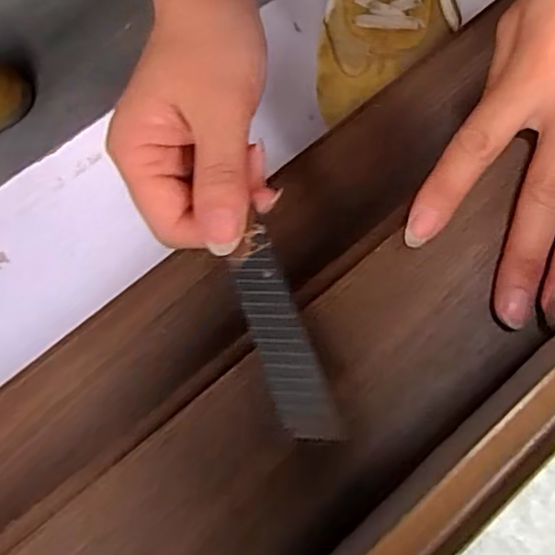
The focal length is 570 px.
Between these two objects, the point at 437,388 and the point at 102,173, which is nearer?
the point at 437,388

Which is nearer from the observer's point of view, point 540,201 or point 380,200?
point 540,201

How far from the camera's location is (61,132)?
25.49 inches

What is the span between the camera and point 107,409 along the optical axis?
319mm

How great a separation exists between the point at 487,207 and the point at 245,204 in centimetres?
9.4

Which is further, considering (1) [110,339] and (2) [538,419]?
(1) [110,339]

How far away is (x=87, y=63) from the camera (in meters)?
0.654

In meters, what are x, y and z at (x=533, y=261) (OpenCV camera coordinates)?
(0.094, -0.006, 0.201)

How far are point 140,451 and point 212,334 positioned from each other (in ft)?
0.291

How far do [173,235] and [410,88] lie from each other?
0.560ft

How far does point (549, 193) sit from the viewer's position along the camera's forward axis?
0.194m

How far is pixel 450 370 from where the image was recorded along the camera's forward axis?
212 millimetres

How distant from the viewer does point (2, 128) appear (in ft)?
2.098

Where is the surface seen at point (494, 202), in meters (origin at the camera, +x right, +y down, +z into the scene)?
(0.086, -0.029, 0.214)

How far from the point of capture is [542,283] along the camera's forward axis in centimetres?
20.1

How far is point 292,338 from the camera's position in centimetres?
21.2

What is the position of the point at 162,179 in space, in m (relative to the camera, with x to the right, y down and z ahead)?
(-0.042, -0.040, 0.231)

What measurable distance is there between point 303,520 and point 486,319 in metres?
0.089

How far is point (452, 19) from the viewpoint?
0.369 metres

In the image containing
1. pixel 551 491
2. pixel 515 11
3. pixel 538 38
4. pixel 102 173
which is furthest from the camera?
pixel 102 173

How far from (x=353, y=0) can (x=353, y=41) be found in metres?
0.029

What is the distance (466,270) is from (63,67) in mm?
588

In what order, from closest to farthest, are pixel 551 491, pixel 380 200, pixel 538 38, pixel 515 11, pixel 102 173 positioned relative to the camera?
pixel 551 491 < pixel 538 38 < pixel 515 11 < pixel 380 200 < pixel 102 173
